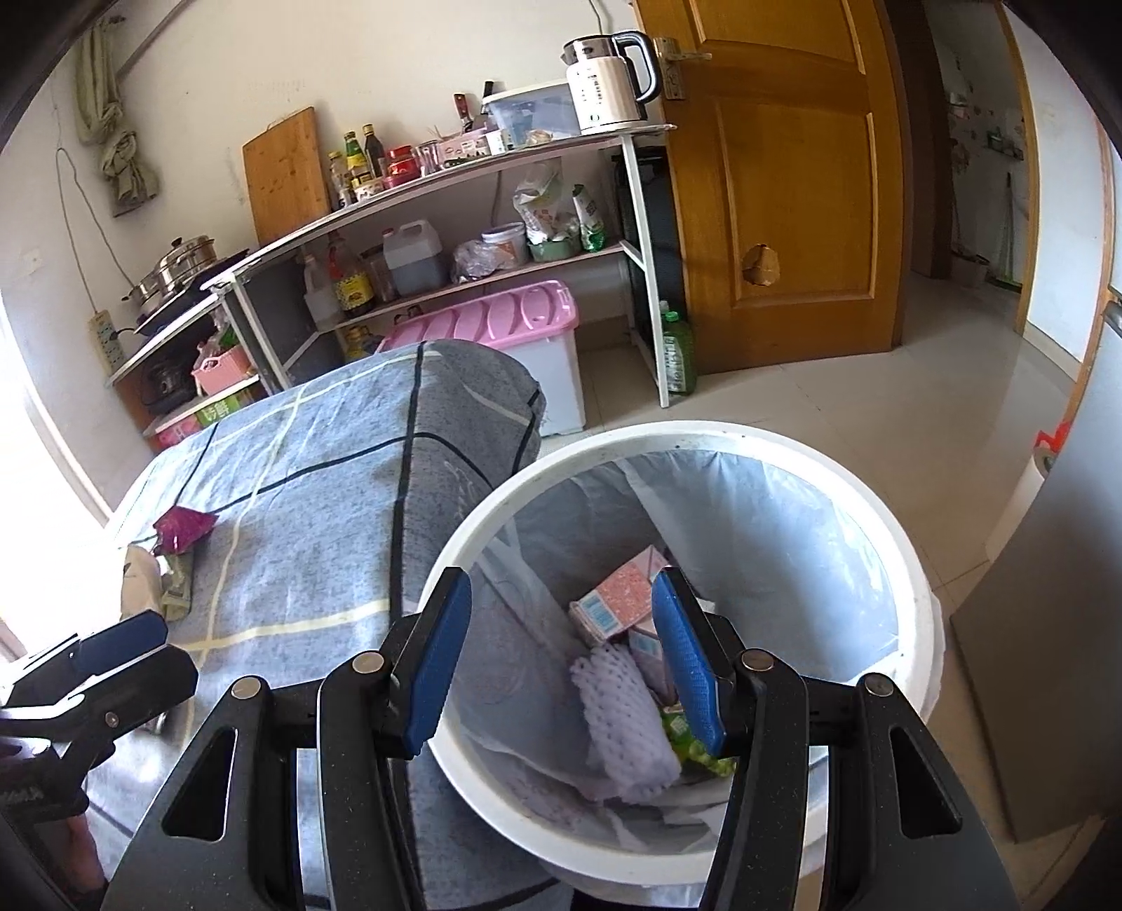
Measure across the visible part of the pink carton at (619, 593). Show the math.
Real span ≈ 3.6 cm
Opposite edges: (607, 577), (640, 622)
Apparent span = √((640 - 607)² + (622 - 577)²) = 56 px
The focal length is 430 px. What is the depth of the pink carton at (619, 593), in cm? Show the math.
Depth = focal length · real span / apparent span = 430 · 3.6 / 56 = 27.6 cm
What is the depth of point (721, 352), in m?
1.136
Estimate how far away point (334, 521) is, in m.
0.255
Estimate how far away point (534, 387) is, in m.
0.524
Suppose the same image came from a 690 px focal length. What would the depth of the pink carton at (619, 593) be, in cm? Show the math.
Depth = focal length · real span / apparent span = 690 · 3.6 / 56 = 44.4 cm
